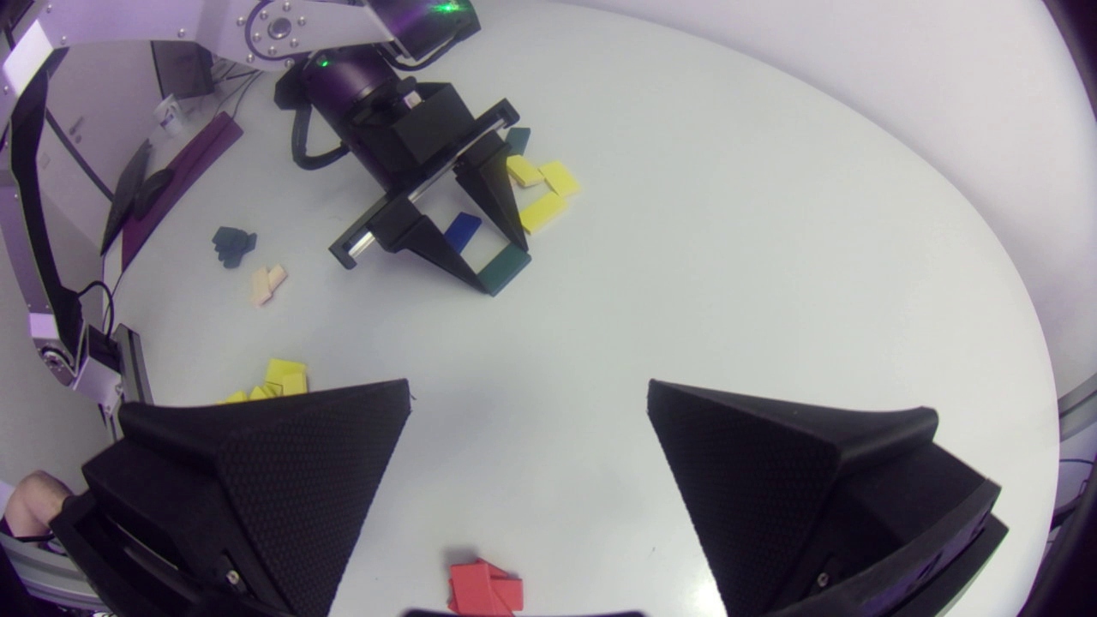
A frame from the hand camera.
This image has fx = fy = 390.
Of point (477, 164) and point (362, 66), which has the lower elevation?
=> point (477, 164)
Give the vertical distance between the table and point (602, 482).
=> 0.0cm
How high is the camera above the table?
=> 24.8cm
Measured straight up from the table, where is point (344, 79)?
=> 15.5cm
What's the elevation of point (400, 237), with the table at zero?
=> 7.2cm
